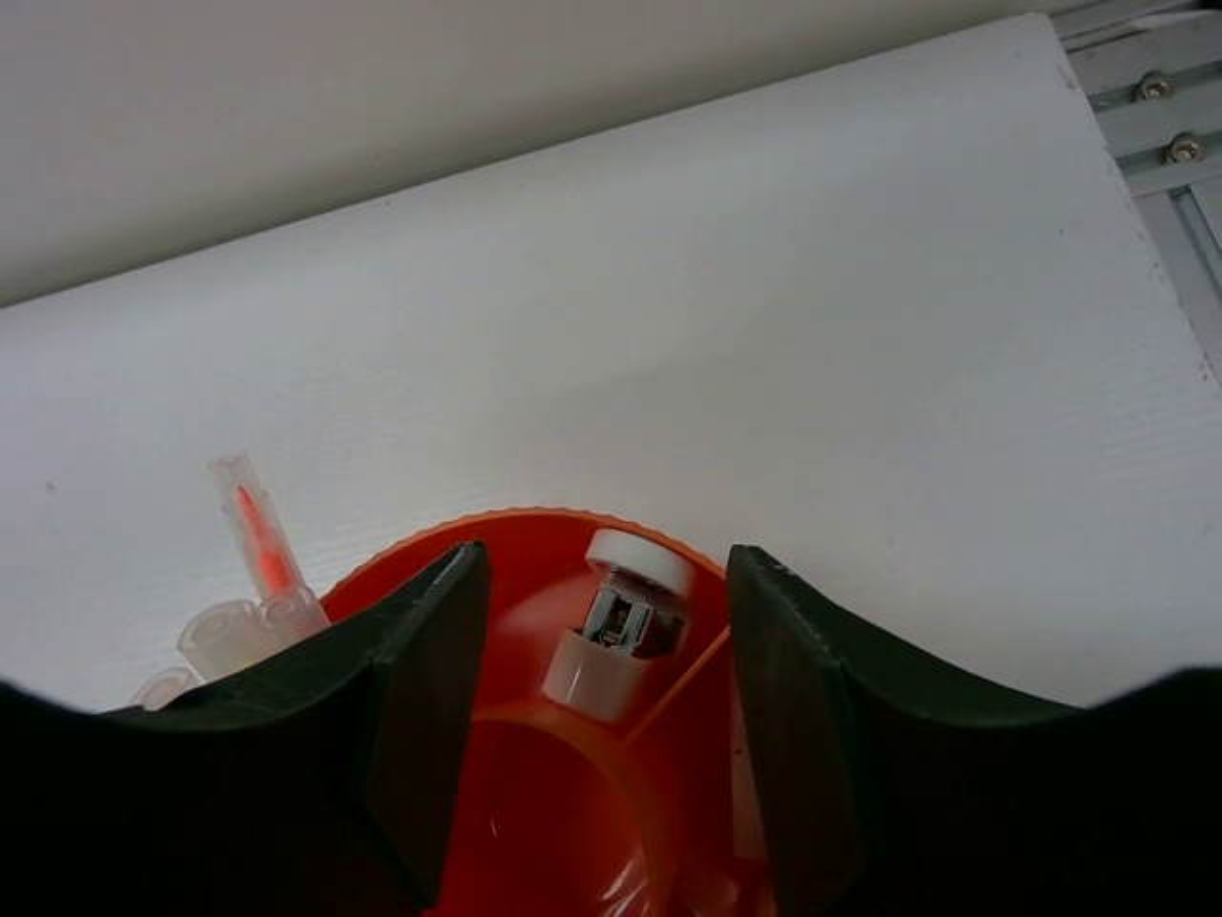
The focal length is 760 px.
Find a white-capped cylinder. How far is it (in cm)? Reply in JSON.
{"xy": [222, 640], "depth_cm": 14.9}
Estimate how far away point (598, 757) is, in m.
0.150
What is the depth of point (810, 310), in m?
0.272
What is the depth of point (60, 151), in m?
0.269
